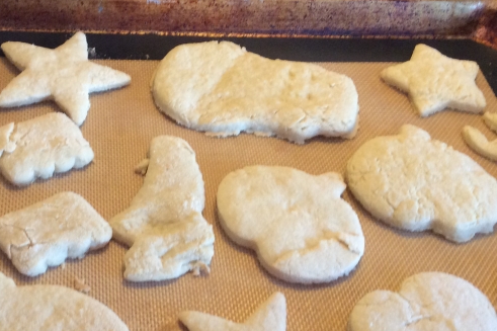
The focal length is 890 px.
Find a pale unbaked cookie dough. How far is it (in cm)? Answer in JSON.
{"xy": [253, 94], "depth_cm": 63.8}
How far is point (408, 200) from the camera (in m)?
0.582
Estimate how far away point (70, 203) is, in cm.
55.9
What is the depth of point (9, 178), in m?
0.579
